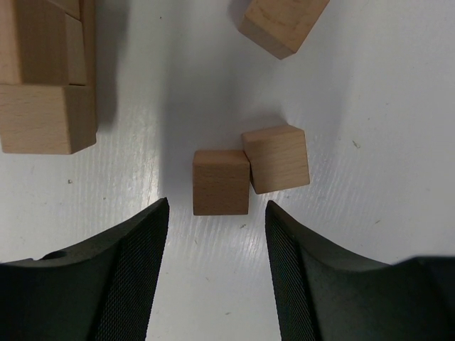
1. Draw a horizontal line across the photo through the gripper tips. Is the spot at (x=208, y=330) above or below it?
below
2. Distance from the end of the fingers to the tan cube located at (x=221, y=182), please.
0.014 m
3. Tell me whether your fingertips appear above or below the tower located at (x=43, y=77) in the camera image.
below
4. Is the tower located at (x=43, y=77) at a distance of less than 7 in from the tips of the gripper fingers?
yes
